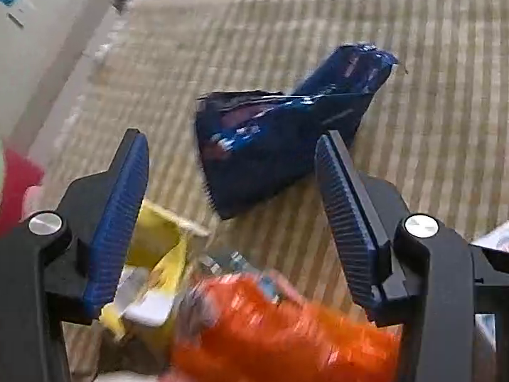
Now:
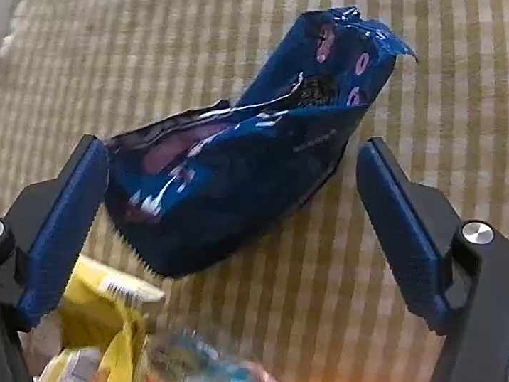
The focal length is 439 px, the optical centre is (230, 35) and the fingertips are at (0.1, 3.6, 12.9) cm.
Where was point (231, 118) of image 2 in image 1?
[285, 99]
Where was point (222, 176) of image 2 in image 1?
[275, 134]
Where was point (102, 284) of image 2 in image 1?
[167, 213]
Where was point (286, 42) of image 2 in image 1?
[325, 64]
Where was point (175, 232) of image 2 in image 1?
[232, 173]
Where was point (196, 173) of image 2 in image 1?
[259, 128]
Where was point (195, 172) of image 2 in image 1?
[258, 127]
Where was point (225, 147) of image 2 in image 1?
[278, 116]
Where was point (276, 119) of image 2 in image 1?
[314, 100]
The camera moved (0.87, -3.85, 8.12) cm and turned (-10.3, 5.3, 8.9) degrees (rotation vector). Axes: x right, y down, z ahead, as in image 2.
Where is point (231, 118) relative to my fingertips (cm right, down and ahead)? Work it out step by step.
Same point in image 1: (285, 99)
Lens distortion: small
Corrected for the turn = (285, 99) rotated by (10.3, -5.3, -8.9) degrees = (247, 14)
Parallax in y = 14 − 118 = -104 px
Pixels from centre = 14 − 35 = -21 px
Depth = (focal length × move down − pixels from centre × move ahead) / parallax = (439 × (-3.85) − (-21) × 8.12) / (-104) = (-1690.15 − (-170.52)) / (-104) = -1519.63 / (-104) = 14.6 cm
Right of the camera = (x − centre x) × depth / focal length = (231 − 230) × 14.6 / 439 = 0.0 cm
Down from the camera = (y − centre y) × depth / focal length = (118 − 35) × 14.6 / 439 = 2.8 cm
From the fingertips = (right, down, depth) − fingertips = (0.0, 2.8, 14.6) − (0.1, 3.6, 12.9) = (-0.1, -0.8, 1.7) cm
Between the fingers? no
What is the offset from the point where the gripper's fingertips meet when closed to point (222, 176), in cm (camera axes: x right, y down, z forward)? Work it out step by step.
Same point in image 1: (275, 134)
Lens distortion: small
Corrected for the turn = (275, 134) rotated by (10.3, -5.3, -8.9) degrees = (242, 49)
Parallax in y = 49 − 176 = -127 px
Pixels from centre = 49 − 35 = 14 px
Depth = (focal length × move down − pixels from centre × move ahead) / parallax = (439 × (-3.85) − 14 × 8.12) / (-127) = (-1690.15 − 113.68) / (-127) = -1803.83 / (-127) = 14.2 cm
Right of the camera = (x − centre x) × depth / focal length = (222 − 230) × 14.2 / 439 = -0.3 cm
Down from the camera = (y − centre y) × depth / focal length = (176 − 35) × 14.2 / 439 = 4.6 cm
From the fingertips = (right, down, depth) − fingertips = (-0.3, 4.6, 14.2) − (0.1, 3.6, 12.9) = (-0.4, 1.0, 1.3) cm
Between the fingers? maybe
